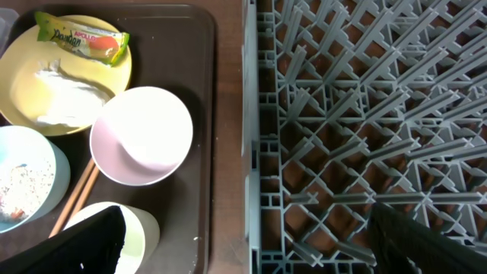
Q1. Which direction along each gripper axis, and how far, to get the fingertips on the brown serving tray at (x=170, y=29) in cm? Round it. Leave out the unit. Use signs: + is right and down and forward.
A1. (-11, -6, +34)

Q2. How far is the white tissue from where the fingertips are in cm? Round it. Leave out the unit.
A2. 31

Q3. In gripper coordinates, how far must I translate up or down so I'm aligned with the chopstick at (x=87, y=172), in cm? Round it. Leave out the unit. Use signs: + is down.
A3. +10

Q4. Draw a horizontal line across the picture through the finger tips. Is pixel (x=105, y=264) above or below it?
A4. below

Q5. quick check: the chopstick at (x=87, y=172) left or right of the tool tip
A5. left

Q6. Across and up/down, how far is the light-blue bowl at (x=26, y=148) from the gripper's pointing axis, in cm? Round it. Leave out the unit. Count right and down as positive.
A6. (-26, +7)

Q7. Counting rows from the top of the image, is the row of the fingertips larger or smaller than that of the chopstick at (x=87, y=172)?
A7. larger

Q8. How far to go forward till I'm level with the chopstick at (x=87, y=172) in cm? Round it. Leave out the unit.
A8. 19

